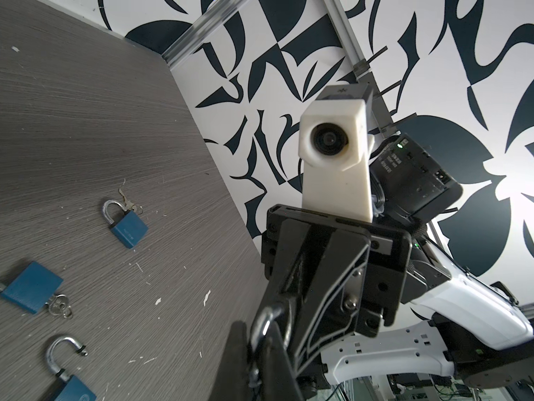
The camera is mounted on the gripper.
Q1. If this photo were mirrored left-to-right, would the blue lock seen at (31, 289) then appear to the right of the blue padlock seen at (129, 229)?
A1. yes

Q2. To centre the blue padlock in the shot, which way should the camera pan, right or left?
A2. left

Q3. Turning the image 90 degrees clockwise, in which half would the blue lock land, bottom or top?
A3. top

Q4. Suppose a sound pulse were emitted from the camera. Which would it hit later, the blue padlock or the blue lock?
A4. the blue padlock

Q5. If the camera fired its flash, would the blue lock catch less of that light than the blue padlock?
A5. no

